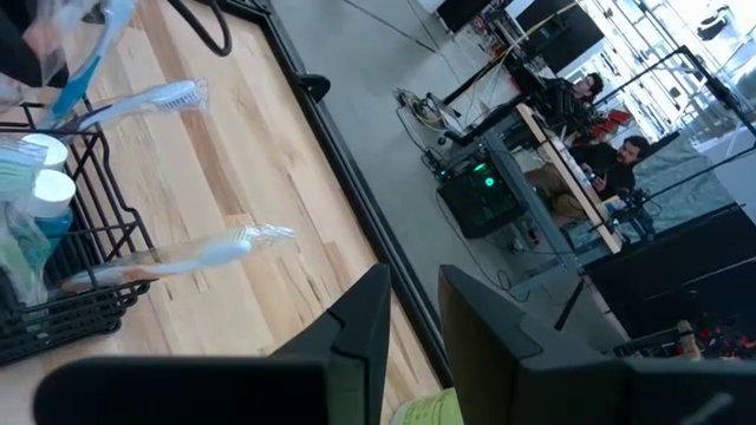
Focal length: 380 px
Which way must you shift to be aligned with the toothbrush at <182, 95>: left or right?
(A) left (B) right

A

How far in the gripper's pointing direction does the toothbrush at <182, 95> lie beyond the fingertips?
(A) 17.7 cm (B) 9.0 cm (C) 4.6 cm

A

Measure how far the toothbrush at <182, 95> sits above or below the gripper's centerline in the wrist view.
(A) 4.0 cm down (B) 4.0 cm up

B

